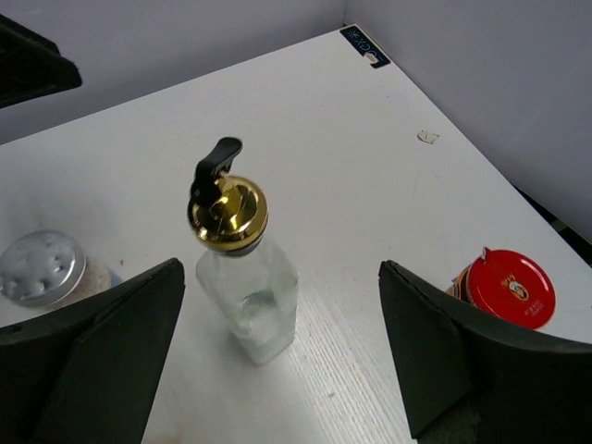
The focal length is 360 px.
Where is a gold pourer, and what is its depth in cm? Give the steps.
Position in the image: (227, 210)
Edge pixels: (188, 216), (256, 186)
Size in the image = √((256 − 188)² + (216 − 186)²) = 74 px
Physical size ≈ 3.2 cm
Distance from the camera = focal length × physical size / size in the image = 360 × 3.2 / 74 = 15.6 cm
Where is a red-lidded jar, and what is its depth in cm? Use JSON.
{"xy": [504, 282], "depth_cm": 27.7}
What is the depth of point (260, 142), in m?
0.508
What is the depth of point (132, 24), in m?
0.489
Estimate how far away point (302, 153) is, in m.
0.501
